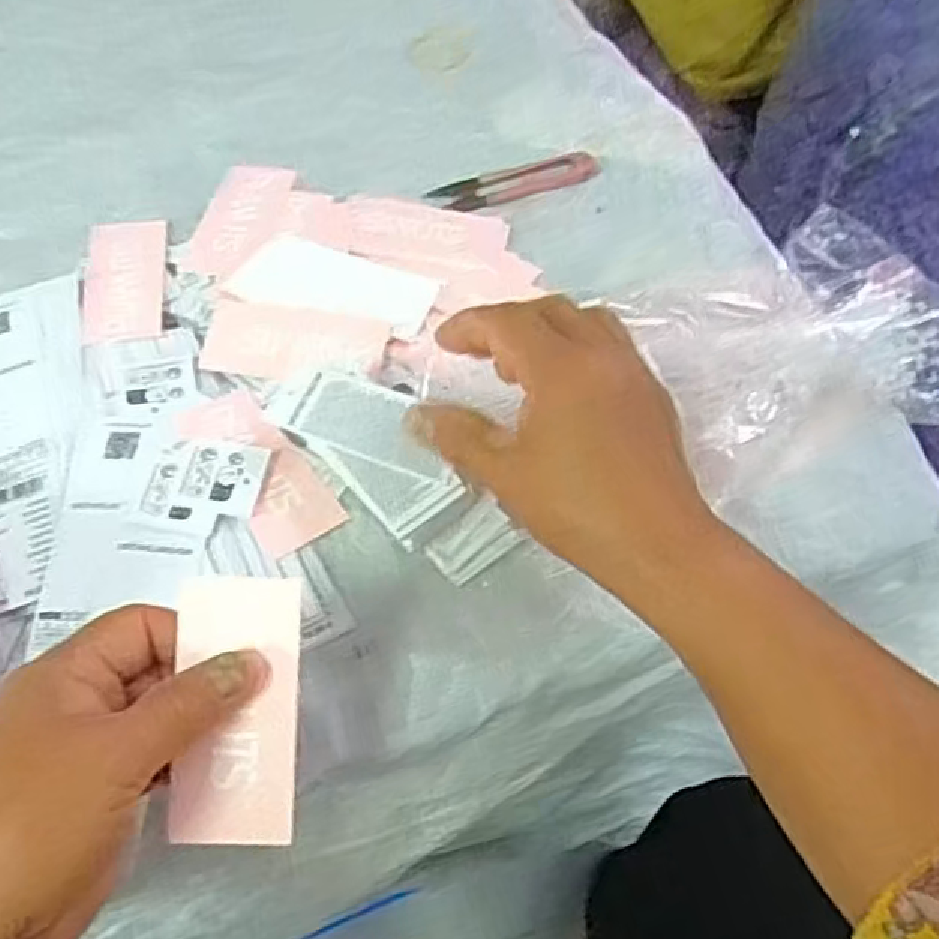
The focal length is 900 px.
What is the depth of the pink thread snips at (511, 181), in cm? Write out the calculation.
Opposite edges: (432, 203), (598, 162)
Actual size: about 10.6 cm
Apparent size = sqrt((598 - 432)^2 + (203 - 162)^2) = 171 px
Distance from the camera = focal length * actual size / apparent size = 900 * 10.6 / 171 = 55.8 cm
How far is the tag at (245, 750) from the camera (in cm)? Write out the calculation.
Opposite edges: (240, 577), (228, 845)
Actual size: about 9.8 cm
Apparent size = sqrt((240 - 228)^2 + (845 - 577)^2) = 268 px
Distance from the camera = focal length * actual size / apparent size = 900 * 9.8 / 268 = 32.9 cm
